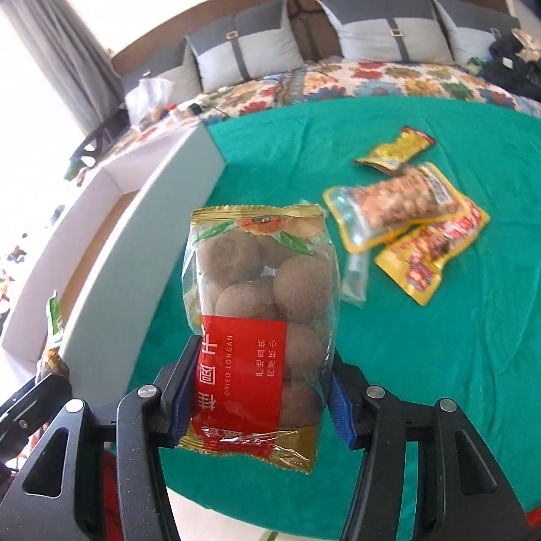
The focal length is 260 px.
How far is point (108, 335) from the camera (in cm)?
25.0
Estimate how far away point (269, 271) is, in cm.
10.4
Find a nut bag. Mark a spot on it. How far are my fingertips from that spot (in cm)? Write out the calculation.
Where the fingertips would meet: pixel (260, 346), depth ≈ 12.9 cm
Nut bag: pixel (260, 269), depth ≈ 10.5 cm
Forward = object depth - fingertip depth = 10.5 - 12.9 = -2.4 cm
Right of the fingertips ≈ 0.0 cm
Down from the fingertips ≈ -3.9 cm
Total distance = √(forward² + right² + down²) = √((-2.4)² + 0.0² + (-3.9)²) = 4.6 cm
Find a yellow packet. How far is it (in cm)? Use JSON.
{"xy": [415, 260], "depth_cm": 21.0}
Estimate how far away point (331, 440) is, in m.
0.17
